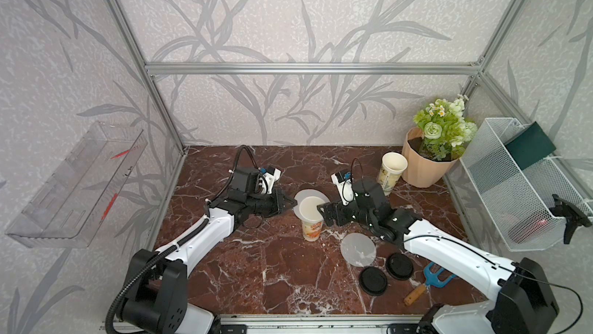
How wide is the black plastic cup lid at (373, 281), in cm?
8.5
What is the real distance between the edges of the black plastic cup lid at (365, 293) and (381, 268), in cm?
9.3
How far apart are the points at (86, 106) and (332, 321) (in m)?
0.921
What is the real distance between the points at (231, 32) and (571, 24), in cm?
93.0
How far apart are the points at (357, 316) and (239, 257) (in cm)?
41.2
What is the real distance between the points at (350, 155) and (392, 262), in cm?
49.8
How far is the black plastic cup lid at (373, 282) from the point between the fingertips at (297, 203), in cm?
34.0
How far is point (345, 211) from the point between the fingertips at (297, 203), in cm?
16.8
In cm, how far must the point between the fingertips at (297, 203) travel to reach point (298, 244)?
19.2
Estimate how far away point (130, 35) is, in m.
0.858
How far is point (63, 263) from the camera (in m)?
0.661
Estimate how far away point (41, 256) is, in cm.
60.7
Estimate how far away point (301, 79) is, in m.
1.019
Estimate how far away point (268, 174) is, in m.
0.790
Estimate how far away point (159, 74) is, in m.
0.987
